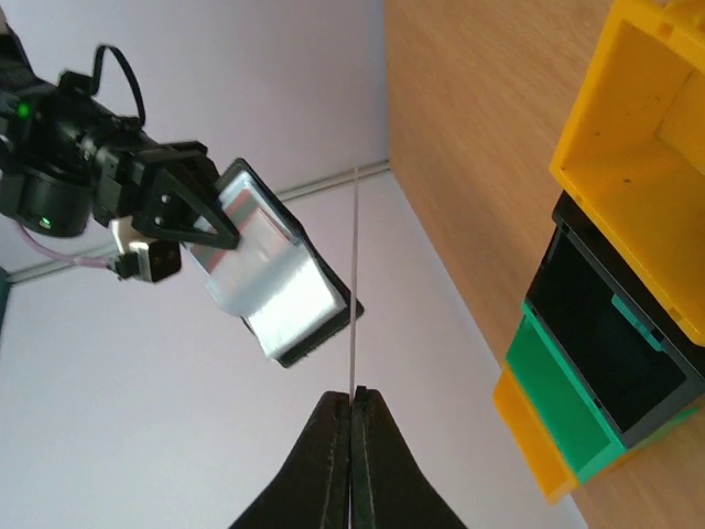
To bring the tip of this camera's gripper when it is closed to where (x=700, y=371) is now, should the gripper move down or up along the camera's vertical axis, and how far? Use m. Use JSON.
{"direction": "down", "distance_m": 0.025}

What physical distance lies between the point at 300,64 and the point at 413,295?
500 millimetres

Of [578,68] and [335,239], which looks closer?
[578,68]

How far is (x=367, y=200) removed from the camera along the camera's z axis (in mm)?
1038

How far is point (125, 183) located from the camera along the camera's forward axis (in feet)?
1.047

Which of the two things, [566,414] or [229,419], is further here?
[229,419]

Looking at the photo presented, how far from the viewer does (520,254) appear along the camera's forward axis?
0.543 m

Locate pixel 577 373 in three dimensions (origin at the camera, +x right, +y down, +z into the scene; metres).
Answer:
(0.186, 0.091, 0.348)

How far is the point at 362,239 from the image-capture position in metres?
0.972

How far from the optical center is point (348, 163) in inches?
41.13

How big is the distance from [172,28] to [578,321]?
28.82 inches

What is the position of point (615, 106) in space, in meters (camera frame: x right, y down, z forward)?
(0.159, -0.092, 0.254)

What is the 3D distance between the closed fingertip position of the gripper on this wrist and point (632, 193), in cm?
26.1

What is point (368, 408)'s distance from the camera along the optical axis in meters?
0.081

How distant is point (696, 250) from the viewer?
24.4cm

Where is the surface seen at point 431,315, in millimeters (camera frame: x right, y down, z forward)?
(162, 107, 848)

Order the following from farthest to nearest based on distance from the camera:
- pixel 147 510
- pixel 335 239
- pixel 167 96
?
pixel 335 239, pixel 167 96, pixel 147 510

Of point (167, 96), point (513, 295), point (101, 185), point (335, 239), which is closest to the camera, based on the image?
point (101, 185)

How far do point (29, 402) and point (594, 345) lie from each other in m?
0.960

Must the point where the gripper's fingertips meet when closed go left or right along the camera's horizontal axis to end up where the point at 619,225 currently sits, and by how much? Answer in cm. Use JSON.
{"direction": "right", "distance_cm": 16.3}

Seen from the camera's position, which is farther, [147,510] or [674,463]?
[147,510]

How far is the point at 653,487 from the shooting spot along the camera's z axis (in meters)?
0.428

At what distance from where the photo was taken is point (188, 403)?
0.789 meters

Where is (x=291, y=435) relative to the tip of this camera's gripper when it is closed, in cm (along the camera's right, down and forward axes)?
(-10.0, 26.7, 64.6)

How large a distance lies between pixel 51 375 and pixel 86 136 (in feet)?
2.322

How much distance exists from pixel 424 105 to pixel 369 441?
2.289 feet

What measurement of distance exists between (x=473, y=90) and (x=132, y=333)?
783mm
